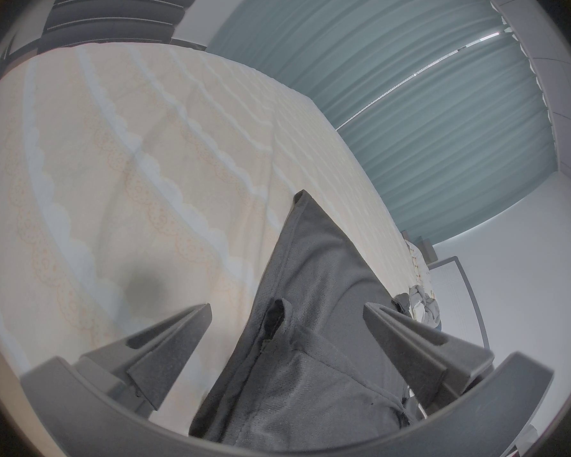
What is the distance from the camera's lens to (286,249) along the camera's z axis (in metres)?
0.173

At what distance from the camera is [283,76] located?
1.176 metres

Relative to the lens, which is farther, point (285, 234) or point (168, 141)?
point (285, 234)

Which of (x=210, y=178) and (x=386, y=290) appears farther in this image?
(x=386, y=290)

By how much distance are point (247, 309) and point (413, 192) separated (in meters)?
1.859

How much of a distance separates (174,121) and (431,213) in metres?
2.109

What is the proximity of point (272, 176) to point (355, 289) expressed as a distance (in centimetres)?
22.2

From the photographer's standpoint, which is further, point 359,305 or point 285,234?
point 359,305

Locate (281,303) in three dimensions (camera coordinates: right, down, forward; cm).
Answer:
(-0.3, 6.5, 13.6)

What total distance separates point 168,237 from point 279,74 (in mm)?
1777

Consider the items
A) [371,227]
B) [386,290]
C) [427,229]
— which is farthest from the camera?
[427,229]

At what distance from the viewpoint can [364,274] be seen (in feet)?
0.956

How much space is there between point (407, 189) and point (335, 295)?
1718mm

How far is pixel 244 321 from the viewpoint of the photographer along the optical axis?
113 millimetres

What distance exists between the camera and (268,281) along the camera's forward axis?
0.467 feet

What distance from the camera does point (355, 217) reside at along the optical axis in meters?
0.414

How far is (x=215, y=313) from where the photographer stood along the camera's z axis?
0.101 metres

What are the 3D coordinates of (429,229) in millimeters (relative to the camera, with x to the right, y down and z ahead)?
(1649, 15, 1532)

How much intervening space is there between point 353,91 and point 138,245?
1657 mm

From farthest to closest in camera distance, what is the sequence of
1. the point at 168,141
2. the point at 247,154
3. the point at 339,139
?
1. the point at 339,139
2. the point at 247,154
3. the point at 168,141

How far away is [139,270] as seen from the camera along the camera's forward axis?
0.255ft

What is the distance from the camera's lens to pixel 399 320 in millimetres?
66

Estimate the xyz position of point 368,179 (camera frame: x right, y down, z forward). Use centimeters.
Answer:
(57.6, -34.1, 105.7)
